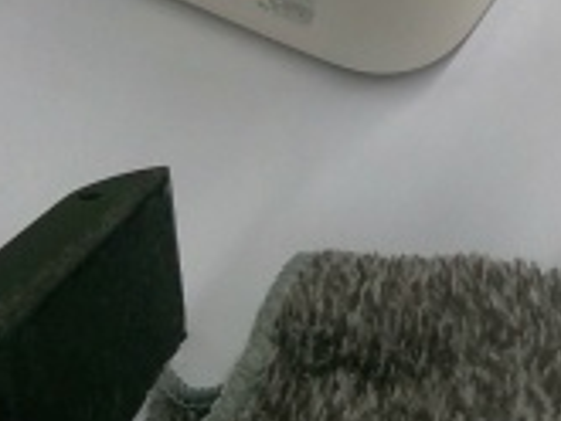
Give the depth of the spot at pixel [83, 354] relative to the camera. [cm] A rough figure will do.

8 centimetres

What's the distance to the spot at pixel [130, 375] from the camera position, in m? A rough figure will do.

0.09 metres

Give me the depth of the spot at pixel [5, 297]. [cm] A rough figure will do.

7 centimetres

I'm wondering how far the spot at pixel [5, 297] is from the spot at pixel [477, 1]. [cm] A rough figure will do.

19 centimetres

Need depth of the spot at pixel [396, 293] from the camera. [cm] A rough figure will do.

16 centimetres

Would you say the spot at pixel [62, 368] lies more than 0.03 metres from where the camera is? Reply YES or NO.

YES

